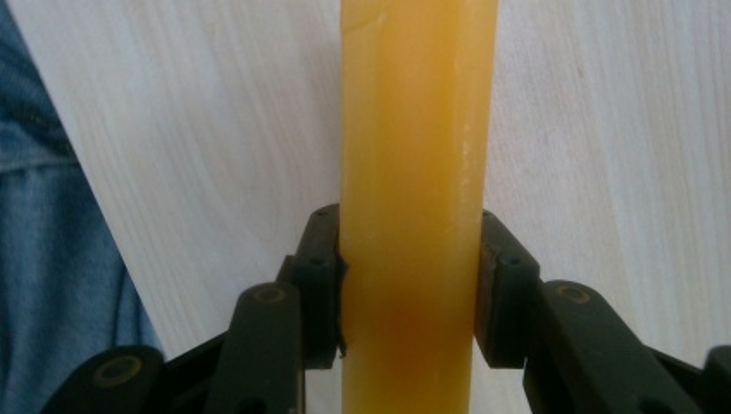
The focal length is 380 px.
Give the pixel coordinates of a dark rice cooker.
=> Not in this picture
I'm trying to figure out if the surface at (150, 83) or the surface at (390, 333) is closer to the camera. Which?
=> The surface at (390, 333)
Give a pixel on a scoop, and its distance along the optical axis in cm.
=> Not in this picture
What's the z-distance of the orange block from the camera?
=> 6.4 cm
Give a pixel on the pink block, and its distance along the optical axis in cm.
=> No pink block in view
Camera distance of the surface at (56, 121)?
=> 17.2 cm
